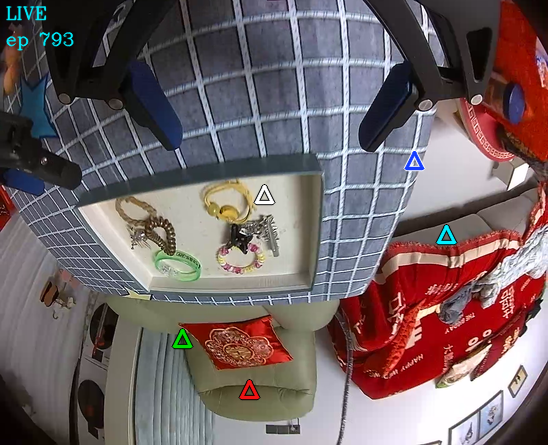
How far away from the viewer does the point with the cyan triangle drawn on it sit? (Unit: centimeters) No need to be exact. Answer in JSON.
{"value_cm": 80}
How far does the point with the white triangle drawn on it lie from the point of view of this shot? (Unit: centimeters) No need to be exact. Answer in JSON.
{"value_cm": 22}
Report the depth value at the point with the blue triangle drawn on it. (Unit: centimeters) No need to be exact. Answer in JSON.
{"value_cm": 18}
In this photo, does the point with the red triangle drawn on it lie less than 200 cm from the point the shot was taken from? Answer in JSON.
{"value": true}
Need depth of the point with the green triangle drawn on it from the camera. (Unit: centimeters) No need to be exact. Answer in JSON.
{"value_cm": 110}
